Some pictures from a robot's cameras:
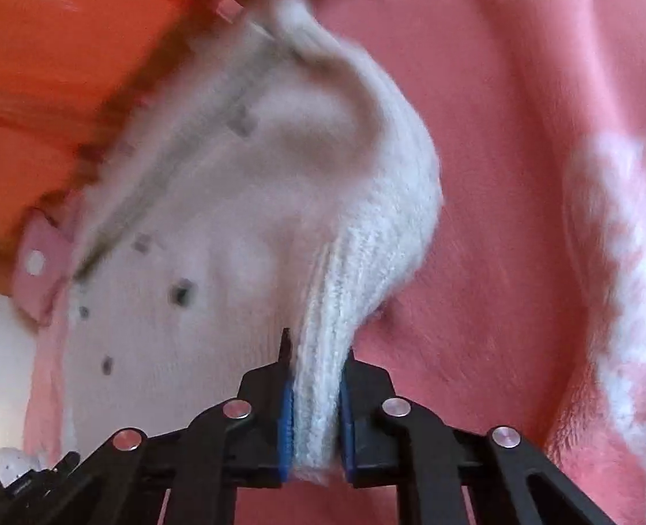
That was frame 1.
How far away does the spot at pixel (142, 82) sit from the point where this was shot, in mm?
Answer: 414 mm.
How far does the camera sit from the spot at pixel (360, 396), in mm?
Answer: 85 mm, roughly.
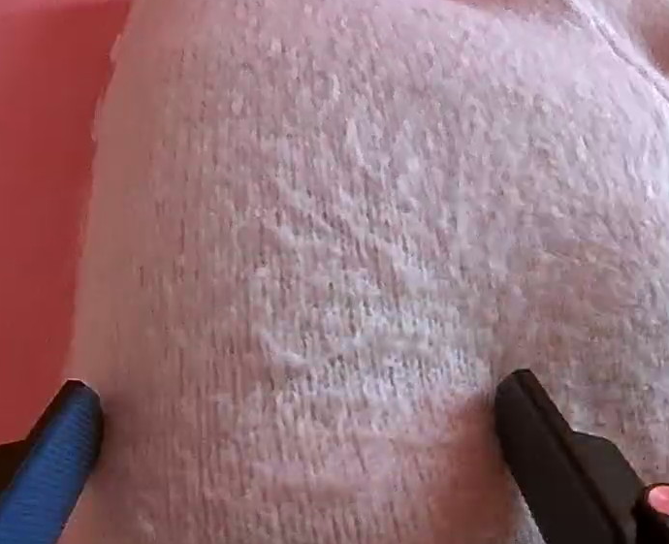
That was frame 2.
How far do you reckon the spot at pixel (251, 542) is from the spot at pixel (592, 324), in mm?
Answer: Estimated: 90 mm.
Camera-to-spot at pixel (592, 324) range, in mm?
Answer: Approximately 132 mm.
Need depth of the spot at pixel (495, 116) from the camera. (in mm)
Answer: The camera is 147 mm from the spot at pixel (495, 116).
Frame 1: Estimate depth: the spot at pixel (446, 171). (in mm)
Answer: Somewhere near 140 mm.
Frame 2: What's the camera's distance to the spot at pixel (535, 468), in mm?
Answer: It's 96 mm away.
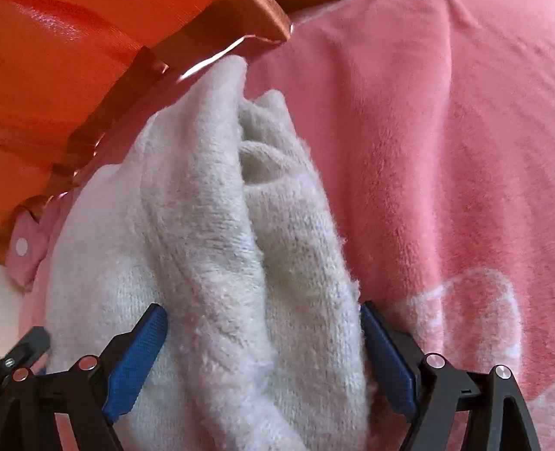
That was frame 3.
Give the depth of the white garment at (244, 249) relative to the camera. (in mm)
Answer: 88 mm or so.
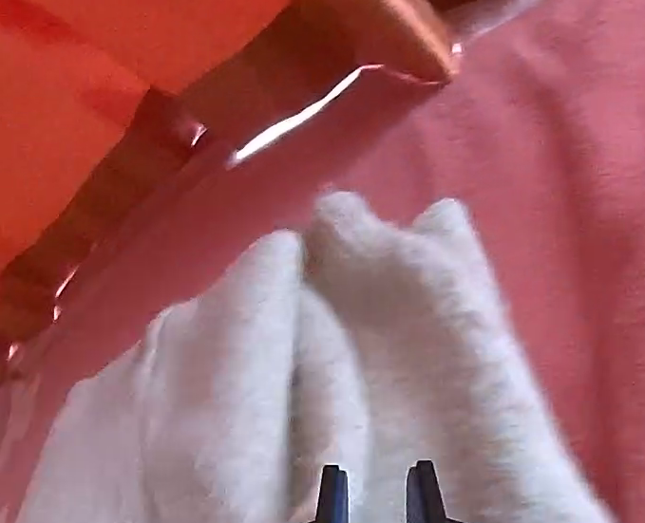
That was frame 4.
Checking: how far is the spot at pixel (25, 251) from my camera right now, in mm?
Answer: Close to 509 mm.
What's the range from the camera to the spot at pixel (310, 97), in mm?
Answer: I'd estimate 418 mm.
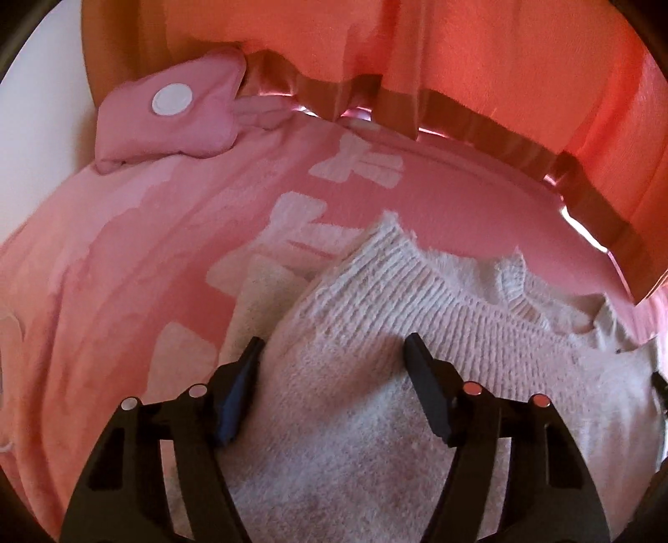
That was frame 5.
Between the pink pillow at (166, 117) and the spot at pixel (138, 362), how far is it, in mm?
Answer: The distance is about 258 mm.
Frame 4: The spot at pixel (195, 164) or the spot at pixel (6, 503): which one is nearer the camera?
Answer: That would be the spot at pixel (6, 503).
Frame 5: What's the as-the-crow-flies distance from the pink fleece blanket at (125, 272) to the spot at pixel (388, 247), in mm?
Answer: Roughly 174 mm in a straight line.
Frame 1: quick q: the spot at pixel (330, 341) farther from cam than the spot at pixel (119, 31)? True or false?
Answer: False
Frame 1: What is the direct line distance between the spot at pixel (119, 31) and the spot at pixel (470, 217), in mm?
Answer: My estimate is 465 mm.
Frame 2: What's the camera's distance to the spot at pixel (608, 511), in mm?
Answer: Depth: 73 mm.
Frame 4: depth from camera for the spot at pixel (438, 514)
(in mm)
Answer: About 94 mm from the camera.
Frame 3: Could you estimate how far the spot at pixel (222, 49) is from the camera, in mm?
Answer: About 319 mm.
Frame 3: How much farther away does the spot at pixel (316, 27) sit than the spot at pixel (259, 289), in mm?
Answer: I'd say 134 mm.
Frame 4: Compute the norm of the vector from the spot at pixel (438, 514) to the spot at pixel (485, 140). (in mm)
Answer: I get 200 mm.
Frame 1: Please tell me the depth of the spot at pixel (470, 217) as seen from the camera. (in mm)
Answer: 127 mm, roughly.
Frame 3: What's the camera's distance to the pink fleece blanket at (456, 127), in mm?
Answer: Depth: 118 mm.
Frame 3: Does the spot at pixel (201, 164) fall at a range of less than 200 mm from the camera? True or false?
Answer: True
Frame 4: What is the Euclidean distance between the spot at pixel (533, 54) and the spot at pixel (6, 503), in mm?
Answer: The distance is about 475 mm.
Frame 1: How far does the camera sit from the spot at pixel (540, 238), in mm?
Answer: Looks like 107 mm.
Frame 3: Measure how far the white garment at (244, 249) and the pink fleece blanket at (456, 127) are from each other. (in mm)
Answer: Close to 132 mm.
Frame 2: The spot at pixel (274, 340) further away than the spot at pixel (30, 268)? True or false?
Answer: False
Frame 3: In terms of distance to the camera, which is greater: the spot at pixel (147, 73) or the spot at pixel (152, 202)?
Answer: The spot at pixel (147, 73) lies farther out.
